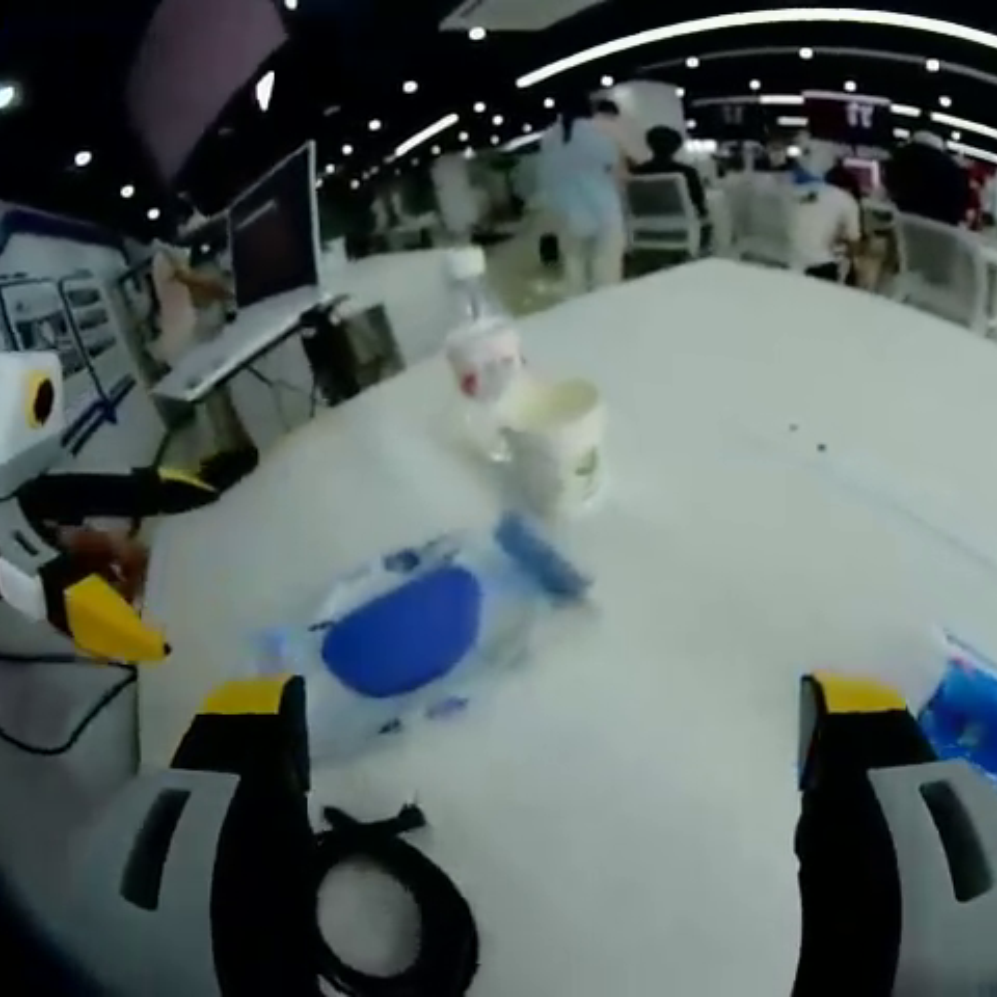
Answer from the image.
<question>If the blue tissue pack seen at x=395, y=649 tows the paper cup behind it, which way is the pair heading in the image, right or left?
a: left b: right</question>
<answer>a</answer>
<question>From the viewpoint of someone facing the lens, which side is the paper cup on when compared to the blue tissue pack, right or left?
a: right b: left</question>
<answer>b</answer>
<question>Suppose a haze effect is added that grows stronger toward the top of the picture; which of the blue tissue pack or the paper cup looks hazier?
a: the blue tissue pack b: the paper cup</question>
<answer>b</answer>
